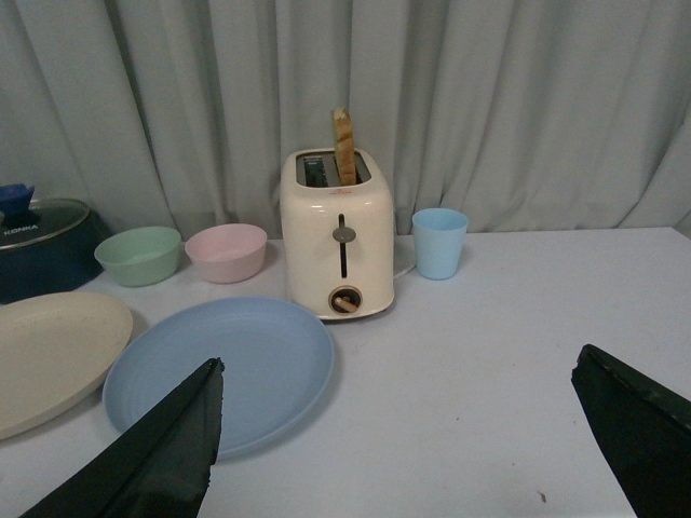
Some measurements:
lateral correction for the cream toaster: Left.
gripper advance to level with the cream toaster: 14in.
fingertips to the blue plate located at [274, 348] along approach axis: 12in.
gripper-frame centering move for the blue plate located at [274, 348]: 4in to the left and 10in down.
